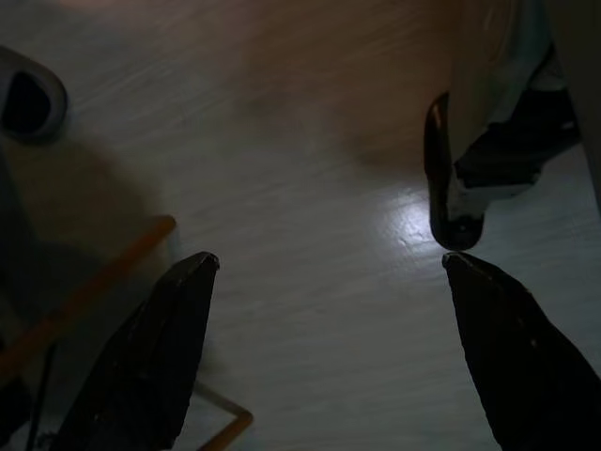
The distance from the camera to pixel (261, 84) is 0.488 m.
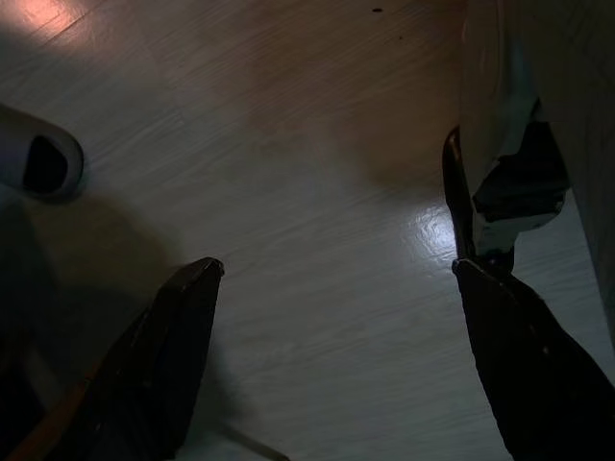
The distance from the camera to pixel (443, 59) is 0.435 m.
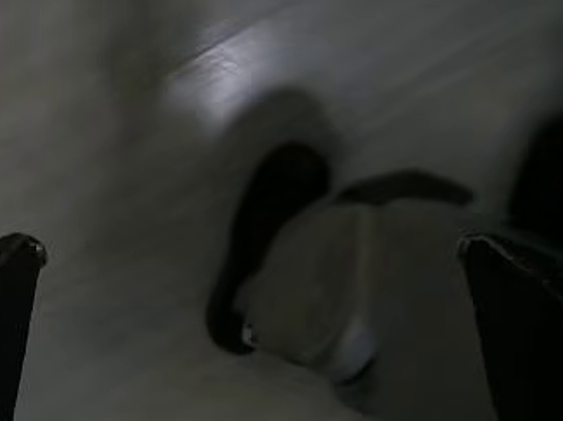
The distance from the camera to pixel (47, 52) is 0.587 m.
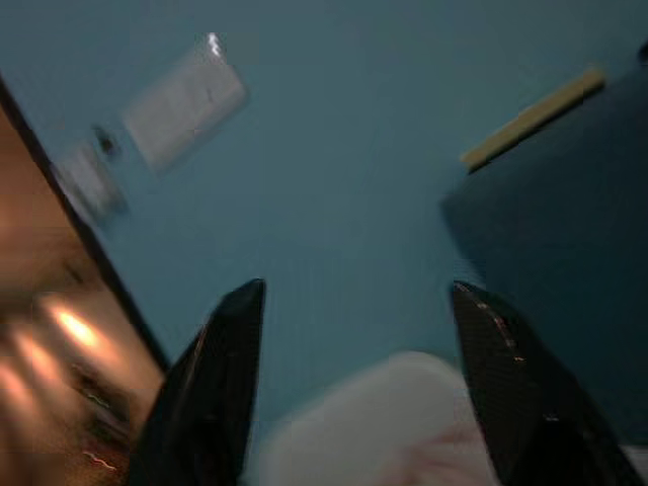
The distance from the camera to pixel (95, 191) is 0.586 m.
